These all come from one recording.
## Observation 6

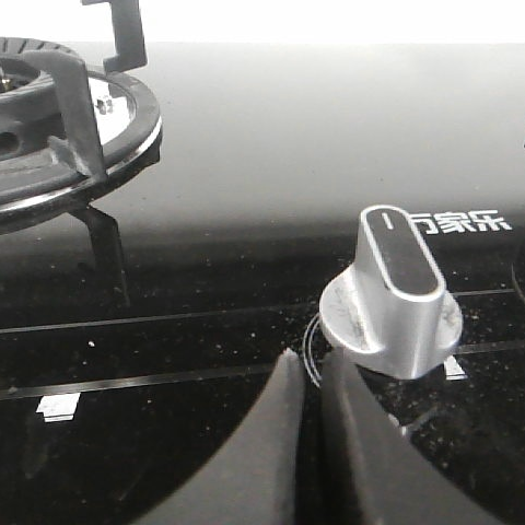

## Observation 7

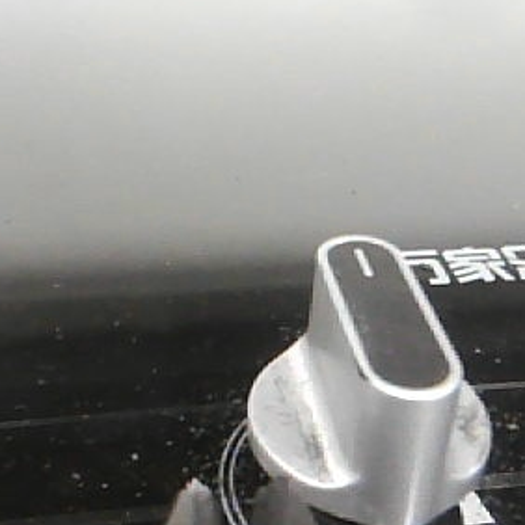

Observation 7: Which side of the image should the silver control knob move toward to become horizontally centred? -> left
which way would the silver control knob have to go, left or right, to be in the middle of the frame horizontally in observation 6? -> left
